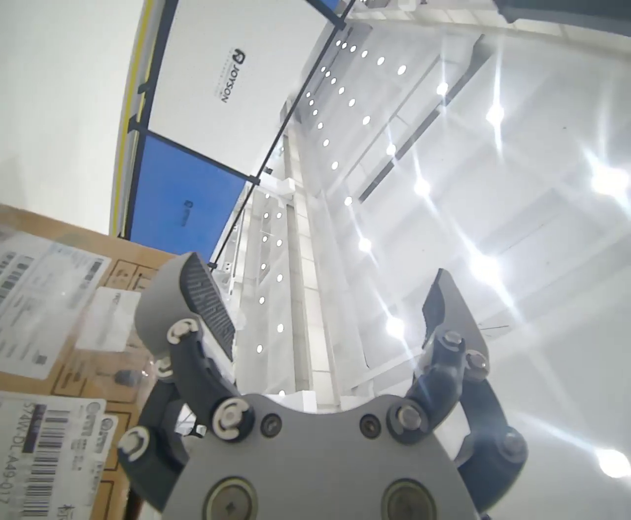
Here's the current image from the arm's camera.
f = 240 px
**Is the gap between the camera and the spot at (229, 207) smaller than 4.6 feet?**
No

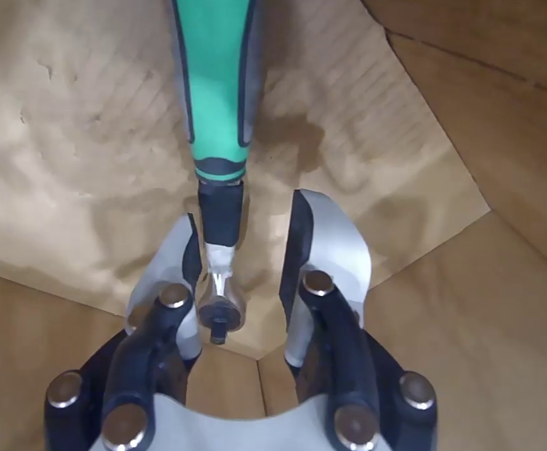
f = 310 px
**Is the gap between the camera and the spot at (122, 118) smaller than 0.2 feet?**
No

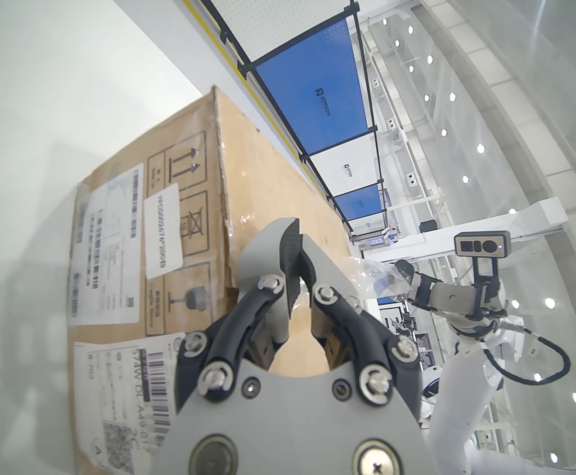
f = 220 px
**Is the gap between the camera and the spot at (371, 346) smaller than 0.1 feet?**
No

